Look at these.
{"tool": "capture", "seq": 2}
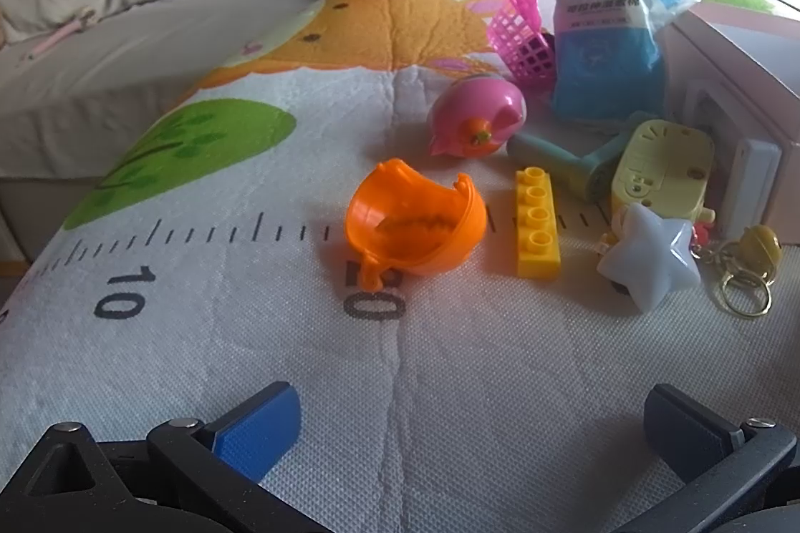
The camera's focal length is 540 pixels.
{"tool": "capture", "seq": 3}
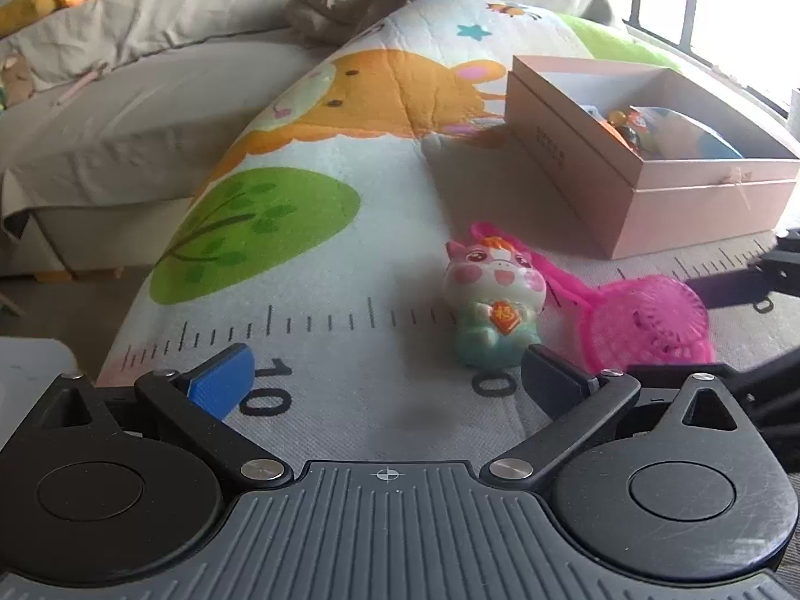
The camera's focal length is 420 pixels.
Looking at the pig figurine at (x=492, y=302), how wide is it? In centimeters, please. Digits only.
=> 4.3
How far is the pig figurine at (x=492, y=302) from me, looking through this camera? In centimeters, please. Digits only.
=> 17.7
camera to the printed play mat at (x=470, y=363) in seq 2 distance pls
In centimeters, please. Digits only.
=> 16.9
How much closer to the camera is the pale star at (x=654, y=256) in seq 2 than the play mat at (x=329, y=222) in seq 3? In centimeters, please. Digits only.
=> 8.8
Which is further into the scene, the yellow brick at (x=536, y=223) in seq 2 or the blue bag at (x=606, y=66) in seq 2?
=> blue bag
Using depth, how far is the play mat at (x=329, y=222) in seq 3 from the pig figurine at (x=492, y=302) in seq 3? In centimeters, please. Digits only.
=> 12.6
